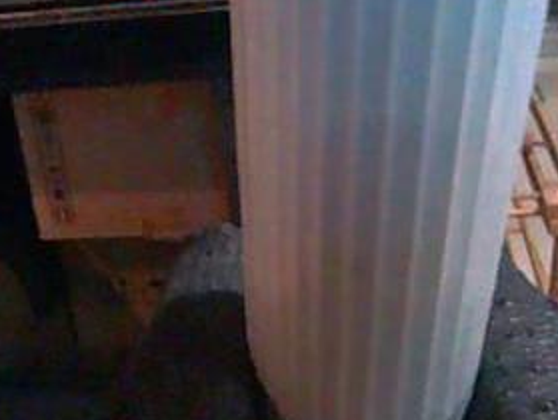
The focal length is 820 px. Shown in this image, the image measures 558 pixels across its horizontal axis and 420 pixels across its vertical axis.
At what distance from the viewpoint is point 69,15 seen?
617mm

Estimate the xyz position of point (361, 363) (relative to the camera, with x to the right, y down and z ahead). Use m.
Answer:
(0.006, 0.012, 0.064)

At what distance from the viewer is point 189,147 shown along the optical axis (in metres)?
0.756

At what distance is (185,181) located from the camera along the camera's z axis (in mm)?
776

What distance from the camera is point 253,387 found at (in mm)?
74

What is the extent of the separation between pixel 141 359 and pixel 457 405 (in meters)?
0.029

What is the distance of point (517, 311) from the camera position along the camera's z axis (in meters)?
0.078

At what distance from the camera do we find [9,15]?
62.5 centimetres

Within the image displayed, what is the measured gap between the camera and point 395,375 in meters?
0.064

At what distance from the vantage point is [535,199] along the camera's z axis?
731 millimetres

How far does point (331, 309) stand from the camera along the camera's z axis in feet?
0.204

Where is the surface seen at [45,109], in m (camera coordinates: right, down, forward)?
(-0.217, -0.095, 0.746)

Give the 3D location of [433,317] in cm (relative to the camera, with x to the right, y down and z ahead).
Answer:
(1.2, 0.8, 6.2)
